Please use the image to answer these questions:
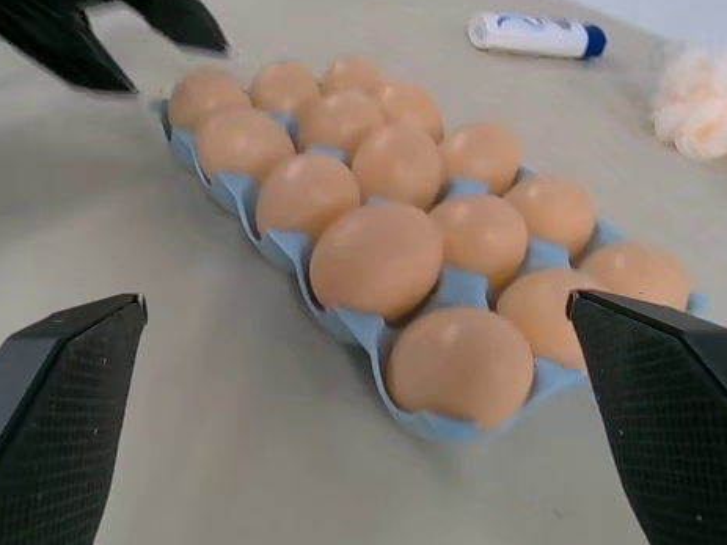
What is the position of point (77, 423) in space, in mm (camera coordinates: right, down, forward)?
(-35, 18, 73)

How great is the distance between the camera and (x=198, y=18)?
0.328m

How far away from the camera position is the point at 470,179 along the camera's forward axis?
297 mm

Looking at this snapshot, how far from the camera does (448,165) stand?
30.4cm

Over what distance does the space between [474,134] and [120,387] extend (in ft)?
0.833

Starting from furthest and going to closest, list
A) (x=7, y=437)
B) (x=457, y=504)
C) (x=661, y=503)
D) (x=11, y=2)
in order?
1. (x=11, y=2)
2. (x=457, y=504)
3. (x=661, y=503)
4. (x=7, y=437)

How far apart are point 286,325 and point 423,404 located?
9.0cm

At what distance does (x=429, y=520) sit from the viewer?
19.5cm

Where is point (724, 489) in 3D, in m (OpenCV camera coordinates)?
(0.038, 0.023, 0.068)

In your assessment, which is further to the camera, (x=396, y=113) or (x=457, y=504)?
(x=396, y=113)

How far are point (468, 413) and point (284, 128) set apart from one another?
181mm

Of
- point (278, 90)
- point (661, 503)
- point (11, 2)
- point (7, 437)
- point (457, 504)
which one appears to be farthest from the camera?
point (278, 90)

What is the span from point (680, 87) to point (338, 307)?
0.389m

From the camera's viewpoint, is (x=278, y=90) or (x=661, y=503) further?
(x=278, y=90)

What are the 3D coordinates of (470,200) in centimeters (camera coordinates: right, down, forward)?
(4.4, -3.0, 26.0)

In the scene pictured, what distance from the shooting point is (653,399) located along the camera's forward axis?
0.081 m

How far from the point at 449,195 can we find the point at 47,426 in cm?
23.8

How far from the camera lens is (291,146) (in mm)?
291

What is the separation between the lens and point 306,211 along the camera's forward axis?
24.6 centimetres

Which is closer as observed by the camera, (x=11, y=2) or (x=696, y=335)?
(x=696, y=335)

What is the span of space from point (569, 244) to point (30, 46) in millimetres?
253

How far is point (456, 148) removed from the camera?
306 millimetres

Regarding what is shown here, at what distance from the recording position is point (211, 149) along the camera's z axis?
10.86 inches
